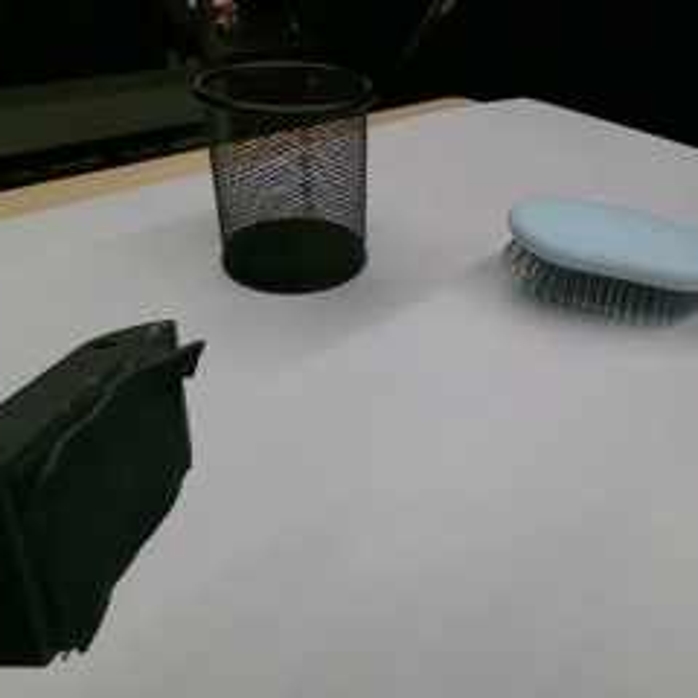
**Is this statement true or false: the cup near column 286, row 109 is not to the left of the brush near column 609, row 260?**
false

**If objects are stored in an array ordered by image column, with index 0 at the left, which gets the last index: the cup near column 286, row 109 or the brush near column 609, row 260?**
the brush

